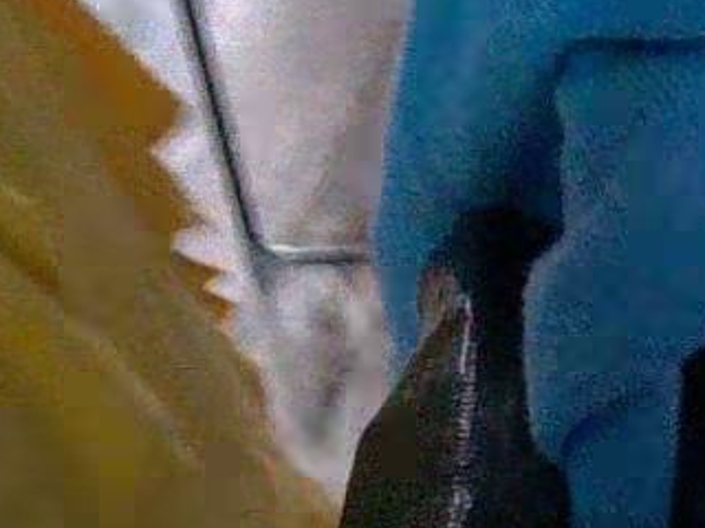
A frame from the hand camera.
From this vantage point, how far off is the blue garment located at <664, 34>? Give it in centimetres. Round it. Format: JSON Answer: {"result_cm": 6}
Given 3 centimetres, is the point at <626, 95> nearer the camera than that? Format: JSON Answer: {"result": false}
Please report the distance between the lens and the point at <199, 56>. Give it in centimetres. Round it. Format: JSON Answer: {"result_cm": 83}
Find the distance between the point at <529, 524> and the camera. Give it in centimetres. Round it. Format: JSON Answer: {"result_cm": 6}
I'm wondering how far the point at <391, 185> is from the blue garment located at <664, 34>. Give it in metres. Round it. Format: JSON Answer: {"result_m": 0.05}
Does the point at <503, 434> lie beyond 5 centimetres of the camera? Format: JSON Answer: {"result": true}
